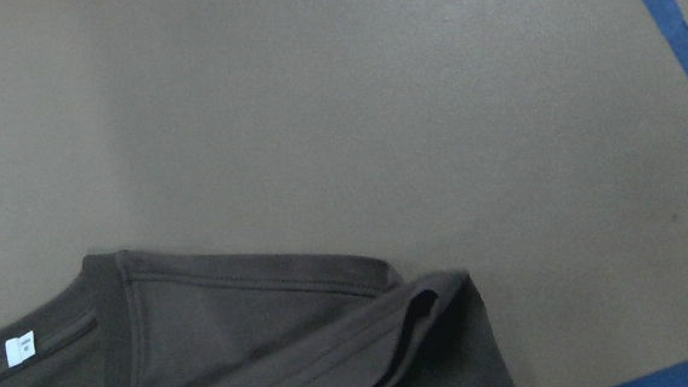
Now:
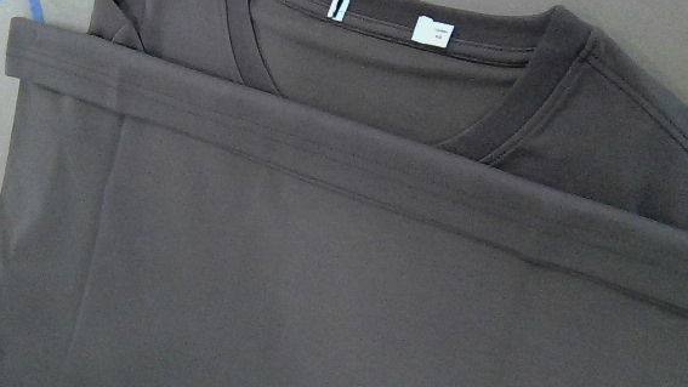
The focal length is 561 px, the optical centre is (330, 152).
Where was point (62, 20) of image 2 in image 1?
out of view
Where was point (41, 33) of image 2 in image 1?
out of view
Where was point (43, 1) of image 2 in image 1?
out of view
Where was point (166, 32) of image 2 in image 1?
out of view
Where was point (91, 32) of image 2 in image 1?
out of view
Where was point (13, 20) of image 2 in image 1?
out of view
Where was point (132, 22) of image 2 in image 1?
out of view
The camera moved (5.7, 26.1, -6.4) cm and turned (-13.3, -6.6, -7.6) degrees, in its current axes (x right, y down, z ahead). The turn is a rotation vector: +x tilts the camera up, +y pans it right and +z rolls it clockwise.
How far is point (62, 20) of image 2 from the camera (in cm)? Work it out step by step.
In image 1: out of view, so can't triangulate
Depth by eye ≈ 38.3 cm
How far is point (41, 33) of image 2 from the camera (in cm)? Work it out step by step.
In image 1: out of view, so can't triangulate
Depth by eye ≈ 38.8 cm
